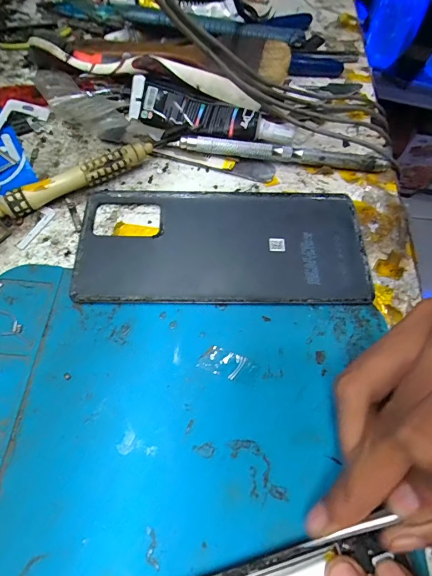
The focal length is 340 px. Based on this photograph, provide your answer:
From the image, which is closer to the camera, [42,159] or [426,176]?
[42,159]

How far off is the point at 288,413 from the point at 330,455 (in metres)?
0.023

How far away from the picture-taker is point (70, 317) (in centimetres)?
16.6

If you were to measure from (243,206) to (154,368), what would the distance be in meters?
0.102

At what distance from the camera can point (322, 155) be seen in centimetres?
21.5

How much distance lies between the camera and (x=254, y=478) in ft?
0.456

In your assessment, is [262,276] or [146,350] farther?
[262,276]

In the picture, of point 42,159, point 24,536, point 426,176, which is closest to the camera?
point 24,536

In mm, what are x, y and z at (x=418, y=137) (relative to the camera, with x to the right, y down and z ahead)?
(667, -495, 1127)

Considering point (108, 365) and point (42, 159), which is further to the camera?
point (42, 159)

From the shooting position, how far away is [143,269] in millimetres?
179

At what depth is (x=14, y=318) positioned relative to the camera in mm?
163

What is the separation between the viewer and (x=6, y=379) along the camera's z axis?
0.496 ft

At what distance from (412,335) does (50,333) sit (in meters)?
0.155

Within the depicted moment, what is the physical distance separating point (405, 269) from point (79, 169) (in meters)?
0.189

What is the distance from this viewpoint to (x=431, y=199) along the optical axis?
4.536 feet

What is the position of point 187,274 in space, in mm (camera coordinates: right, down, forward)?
(-15, -7, 180)

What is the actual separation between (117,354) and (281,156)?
15.3cm

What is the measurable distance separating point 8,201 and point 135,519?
163mm

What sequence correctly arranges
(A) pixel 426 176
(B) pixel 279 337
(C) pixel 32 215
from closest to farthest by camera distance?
1. (B) pixel 279 337
2. (C) pixel 32 215
3. (A) pixel 426 176

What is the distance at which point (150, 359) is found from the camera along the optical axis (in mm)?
159

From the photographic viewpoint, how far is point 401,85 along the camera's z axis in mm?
920

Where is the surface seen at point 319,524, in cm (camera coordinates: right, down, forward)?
(3.7, 8.4, 12.2)
